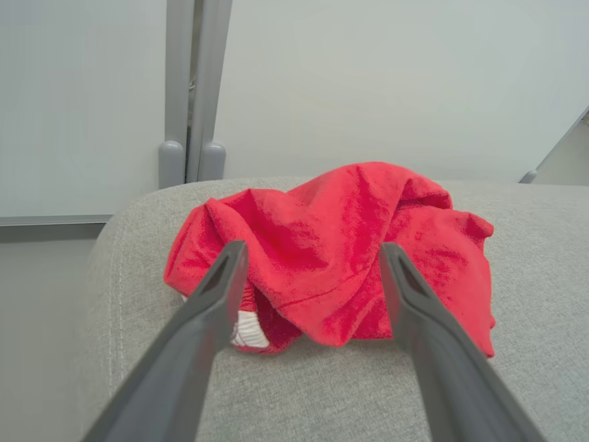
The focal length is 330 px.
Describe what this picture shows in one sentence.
A crumpled red cloth lies on a grey fabric-covered surface in front of pale panels, with two dark gripper fingers reaching in from the bottom.
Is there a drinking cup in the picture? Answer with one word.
No
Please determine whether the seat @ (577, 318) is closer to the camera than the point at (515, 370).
Nope
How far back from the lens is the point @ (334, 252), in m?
0.181
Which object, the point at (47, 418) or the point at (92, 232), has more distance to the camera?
point at (92, 232)
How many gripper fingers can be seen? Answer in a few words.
Two gripper fingers
